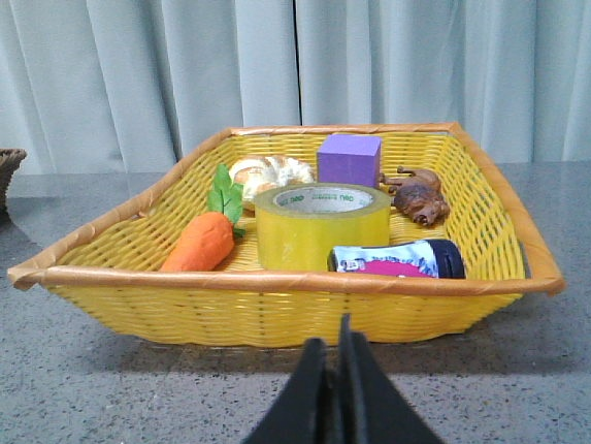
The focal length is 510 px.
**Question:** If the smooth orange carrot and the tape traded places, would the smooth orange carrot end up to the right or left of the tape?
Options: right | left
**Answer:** right

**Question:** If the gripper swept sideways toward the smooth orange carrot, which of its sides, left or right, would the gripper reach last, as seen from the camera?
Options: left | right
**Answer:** left

